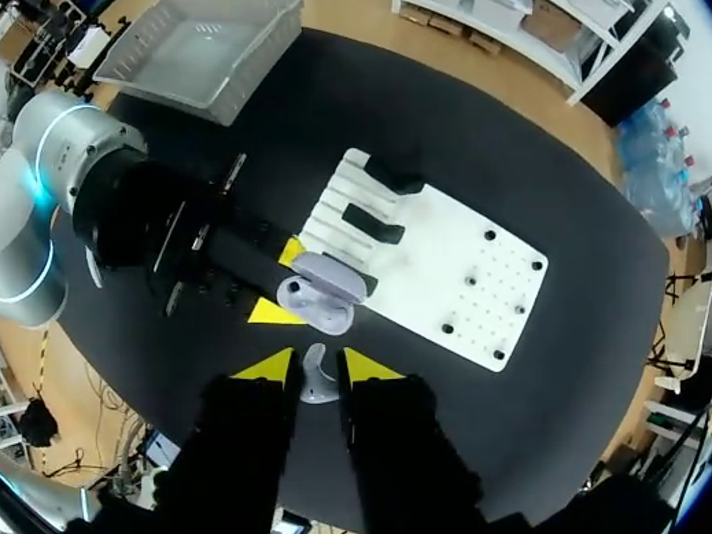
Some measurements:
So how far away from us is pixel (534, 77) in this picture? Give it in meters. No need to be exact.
~1.13 m.
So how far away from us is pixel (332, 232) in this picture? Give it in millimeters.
~321 mm.
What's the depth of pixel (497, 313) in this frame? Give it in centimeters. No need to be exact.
~32 cm.
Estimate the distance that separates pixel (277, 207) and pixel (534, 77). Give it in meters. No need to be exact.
~1.68 m.
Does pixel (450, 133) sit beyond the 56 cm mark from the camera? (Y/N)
N.
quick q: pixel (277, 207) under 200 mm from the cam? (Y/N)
N.
